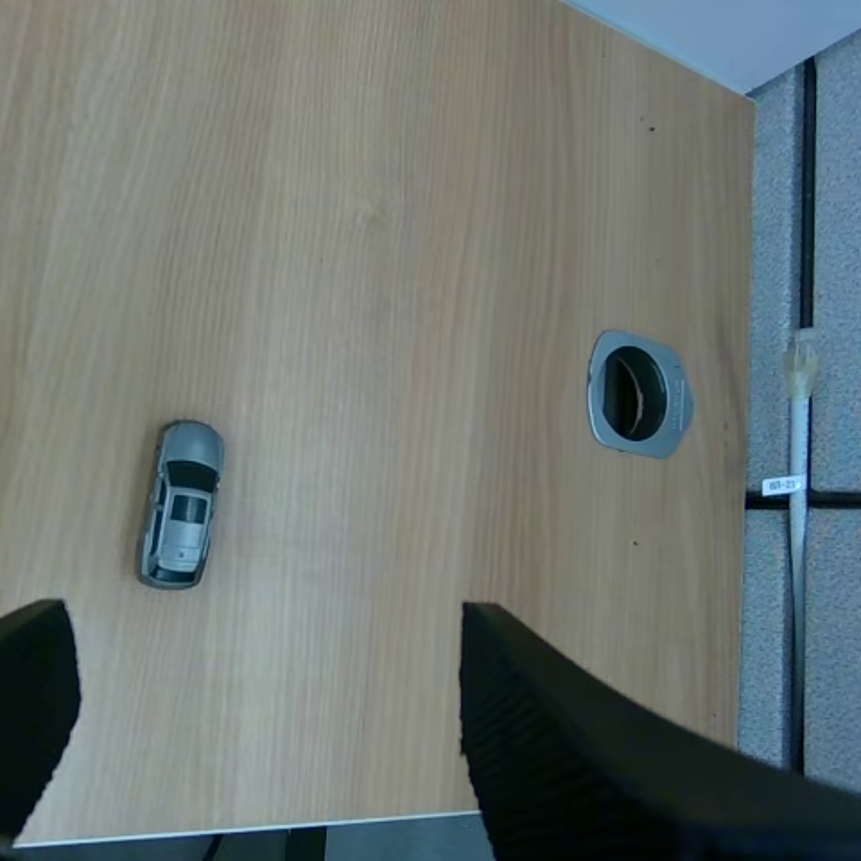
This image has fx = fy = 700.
> How far does the car lie from the point of view of this shot? (in m) Reply in plain English.
The car appears at a camera distance of 0.282 meters.
> What's the grasp width for the car? (in m) Reply in plain English.
Measured across, the car comes to 0.027 meters.
> How long is the car? (in m) Reply in plain English.
The true length of the car, not its pixel size, is 0.067 meters.
